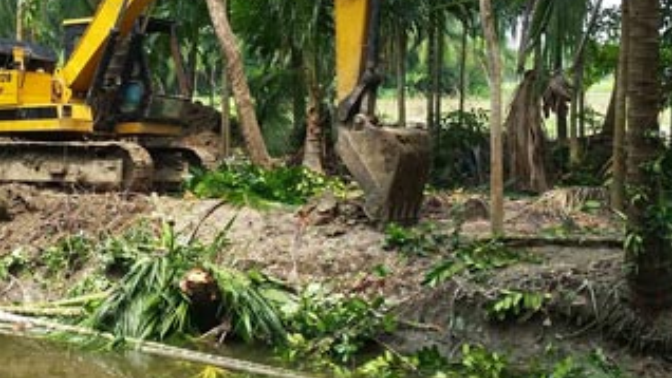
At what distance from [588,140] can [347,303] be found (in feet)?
36.6

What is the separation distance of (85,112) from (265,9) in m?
4.55

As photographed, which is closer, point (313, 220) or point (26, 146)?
point (313, 220)

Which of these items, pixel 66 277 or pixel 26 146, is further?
pixel 26 146

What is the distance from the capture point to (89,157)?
39.7 ft

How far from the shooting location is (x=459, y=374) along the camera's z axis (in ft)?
23.5

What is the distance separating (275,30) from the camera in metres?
15.8

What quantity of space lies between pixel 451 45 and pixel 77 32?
30.6 metres

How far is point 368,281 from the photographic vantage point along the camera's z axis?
823cm

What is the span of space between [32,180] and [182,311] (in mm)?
5632

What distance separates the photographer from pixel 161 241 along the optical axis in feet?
29.1

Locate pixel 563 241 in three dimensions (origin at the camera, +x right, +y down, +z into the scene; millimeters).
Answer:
(1854, 431, 8281)

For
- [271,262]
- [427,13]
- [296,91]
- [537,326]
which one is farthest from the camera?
[296,91]

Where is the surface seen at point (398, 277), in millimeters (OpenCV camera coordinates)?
(506, 748, 8199)

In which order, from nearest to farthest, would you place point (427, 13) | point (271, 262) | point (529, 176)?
1. point (271, 262)
2. point (529, 176)
3. point (427, 13)

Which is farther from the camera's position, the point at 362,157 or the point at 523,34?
the point at 362,157

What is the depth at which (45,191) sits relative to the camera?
1191cm

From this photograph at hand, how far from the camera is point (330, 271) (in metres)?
8.57

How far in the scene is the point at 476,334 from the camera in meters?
7.55

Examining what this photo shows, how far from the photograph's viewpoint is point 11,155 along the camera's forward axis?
12.7 meters

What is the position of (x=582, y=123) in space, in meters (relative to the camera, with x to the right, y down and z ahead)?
(4.06, -1.12, 16.67)

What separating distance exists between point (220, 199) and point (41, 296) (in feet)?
7.54

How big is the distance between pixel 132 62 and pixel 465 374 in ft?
23.7
